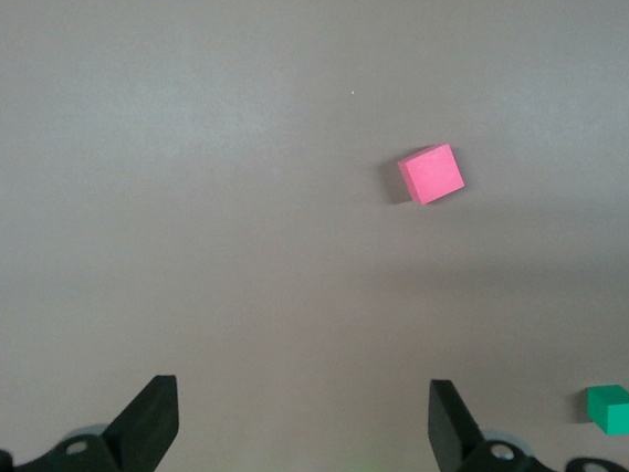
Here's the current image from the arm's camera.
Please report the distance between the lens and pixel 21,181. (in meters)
0.622 meters or so.

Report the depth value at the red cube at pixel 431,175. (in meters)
I'd estimate 0.540 meters.

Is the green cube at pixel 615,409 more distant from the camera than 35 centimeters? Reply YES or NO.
YES

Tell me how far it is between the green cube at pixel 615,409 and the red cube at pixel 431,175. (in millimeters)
I'd say 442 millimeters.

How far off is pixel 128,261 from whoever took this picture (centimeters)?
Pixel 128,261 sits about 63.7 centimeters away.

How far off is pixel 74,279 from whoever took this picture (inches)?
About 25.4 inches.

